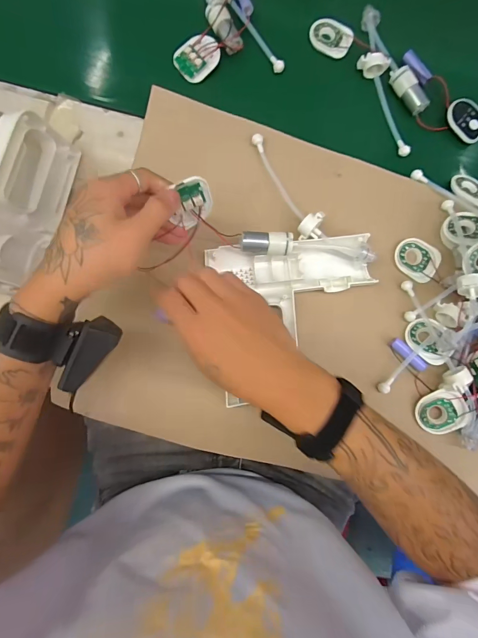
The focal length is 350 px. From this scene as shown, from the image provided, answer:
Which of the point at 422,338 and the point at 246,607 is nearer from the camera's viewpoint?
the point at 246,607

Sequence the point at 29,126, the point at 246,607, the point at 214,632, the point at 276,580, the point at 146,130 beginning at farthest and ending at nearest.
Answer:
the point at 146,130 > the point at 29,126 > the point at 276,580 > the point at 246,607 > the point at 214,632

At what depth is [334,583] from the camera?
31.2 centimetres

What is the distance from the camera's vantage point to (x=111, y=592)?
0.27m

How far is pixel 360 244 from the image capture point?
419 mm

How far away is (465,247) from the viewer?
16.10 inches

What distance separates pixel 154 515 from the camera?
0.39 metres

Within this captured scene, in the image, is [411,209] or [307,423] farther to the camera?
[411,209]

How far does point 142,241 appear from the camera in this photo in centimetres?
30.0

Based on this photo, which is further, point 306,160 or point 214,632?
point 306,160

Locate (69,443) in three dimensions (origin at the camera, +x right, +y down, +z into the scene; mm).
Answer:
(-375, 274, 779)

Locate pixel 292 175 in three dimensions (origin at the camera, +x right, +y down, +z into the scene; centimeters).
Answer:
(6.8, -18.3, 44.3)

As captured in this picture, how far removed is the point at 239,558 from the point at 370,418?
17.6 cm

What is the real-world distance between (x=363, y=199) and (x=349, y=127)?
120mm

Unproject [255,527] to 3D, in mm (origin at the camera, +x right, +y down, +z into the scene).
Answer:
(18, 223, 379)

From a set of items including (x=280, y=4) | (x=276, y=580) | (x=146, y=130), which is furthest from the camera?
(x=280, y=4)

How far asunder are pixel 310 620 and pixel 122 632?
137 millimetres

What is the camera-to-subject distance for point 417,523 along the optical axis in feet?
0.93

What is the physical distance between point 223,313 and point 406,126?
1.275ft

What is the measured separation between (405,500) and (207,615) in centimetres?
17.2

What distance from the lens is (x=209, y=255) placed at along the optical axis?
413 mm

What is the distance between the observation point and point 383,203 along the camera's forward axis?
444mm

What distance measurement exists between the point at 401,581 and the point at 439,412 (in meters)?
0.19
